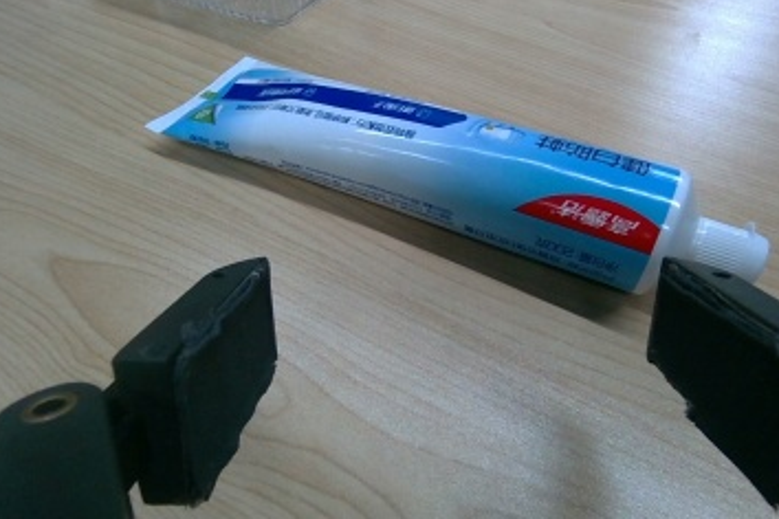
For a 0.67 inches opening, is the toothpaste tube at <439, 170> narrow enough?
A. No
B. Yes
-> A. No
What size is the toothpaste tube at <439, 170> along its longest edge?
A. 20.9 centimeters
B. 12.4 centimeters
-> A. 20.9 centimeters
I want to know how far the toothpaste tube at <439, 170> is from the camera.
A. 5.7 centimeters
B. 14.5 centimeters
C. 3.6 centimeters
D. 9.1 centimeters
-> B. 14.5 centimeters
